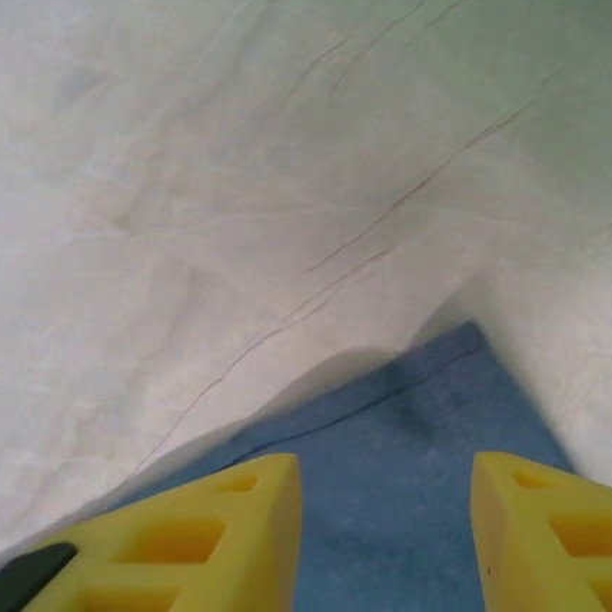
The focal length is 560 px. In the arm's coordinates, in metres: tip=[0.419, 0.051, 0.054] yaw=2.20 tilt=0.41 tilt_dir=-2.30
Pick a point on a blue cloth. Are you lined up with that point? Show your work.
Blue cloth: at (386, 446)
Going straight down, the gripper lands at: (398, 409)
Gap right in the picture ≈ -0.003 m
Gap up in the picture ≈ -0.009 m
Picture right, in the arm's axes = (cos(yaw), sin(yaw)) = (cos(2.20), sin(2.20)) = (-0.589, 0.808)
Picture up, in the arm's axes = (-sin(yaw), cos(yaw)) = (-0.808, -0.589)
Move = gap right × picture right + gap up × picture up = -0.003 × (-0.589, 0.808) + (-0.009) × (-0.808, -0.589) = (0.009, 0.003) m
New position = tip + move = (0.419, 0.051) + (0.009, 0.003) = (0.428, 0.054) m
Distance to move = √(0.009² + 0.003²) = 0.009 m
Lined up (within 0.02 m)? 0.009 < 0.02, so yes
